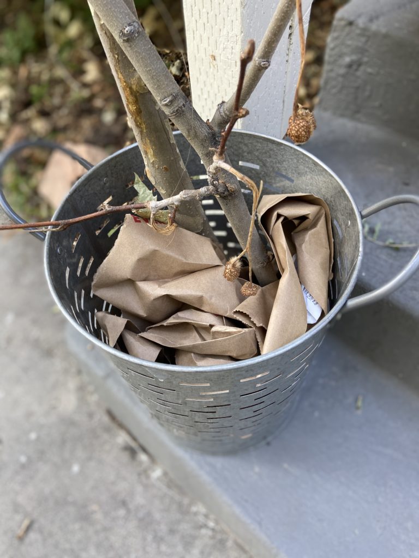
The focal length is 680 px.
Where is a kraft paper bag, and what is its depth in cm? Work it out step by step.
Pixel: (309, 255)
Edge pixels: (290, 341), (300, 193)
Apparent size = sqrt((300 - 290)**2 + (341 - 193)**2) = 148 px
Real size ~ 15.6 cm
Depth = focal length * real size / apparent size = 680 * 15.6 / 148 = 71.7 cm
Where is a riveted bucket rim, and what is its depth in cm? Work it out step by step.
Pixel: (233, 364)
Edge pixels: (59, 306), (361, 259)
Apparent size = sqrt((361 - 59)**2 + (306 - 259)**2) = 306 px
Real size ~ 26.3 cm
Depth = focal length * real size / apparent size = 680 * 26.3 / 306 = 58.4 cm
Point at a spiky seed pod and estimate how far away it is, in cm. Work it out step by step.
Pixel: (301, 125)
Edge pixels: (295, 143), (307, 108)
Apparent size = sqrt((307 - 295)**2 + (143 - 108)**2) = 37 px
Real size ~ 3.1 cm
Depth = focal length * real size / apparent size = 680 * 3.1 / 37 = 57.0 cm
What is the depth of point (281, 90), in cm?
82.7
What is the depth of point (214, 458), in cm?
90.6
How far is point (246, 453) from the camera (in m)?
0.904
